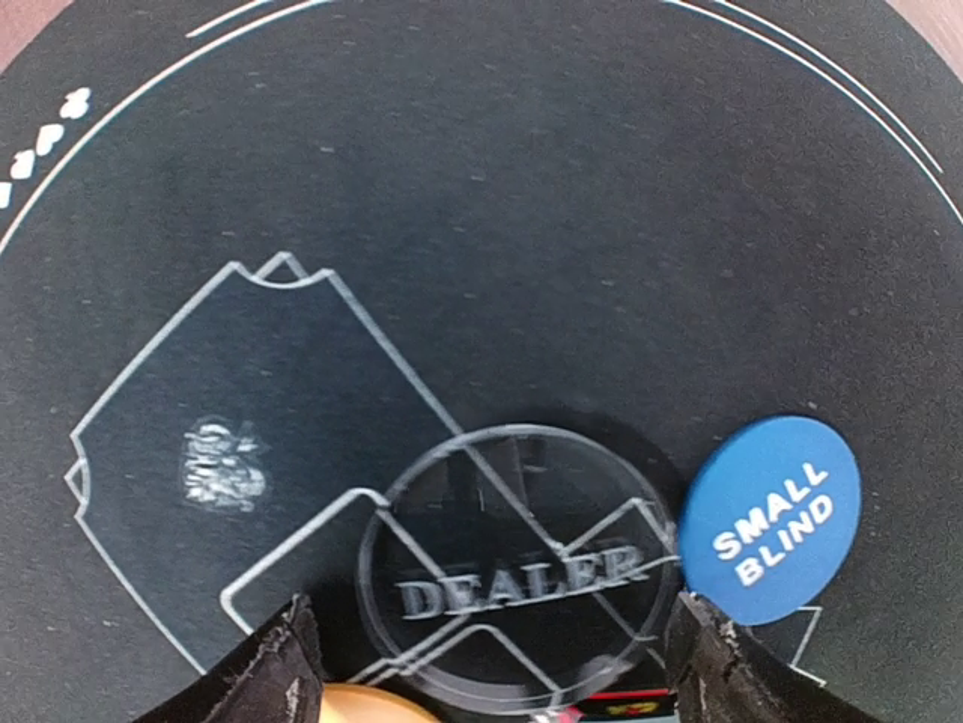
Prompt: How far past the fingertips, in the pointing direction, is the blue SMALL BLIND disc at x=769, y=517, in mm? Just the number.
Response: 11

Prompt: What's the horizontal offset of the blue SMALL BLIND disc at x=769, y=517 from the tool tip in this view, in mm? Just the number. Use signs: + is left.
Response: -58

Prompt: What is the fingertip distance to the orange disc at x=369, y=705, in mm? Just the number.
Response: 35

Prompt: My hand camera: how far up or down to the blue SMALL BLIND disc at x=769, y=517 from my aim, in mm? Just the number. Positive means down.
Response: -18

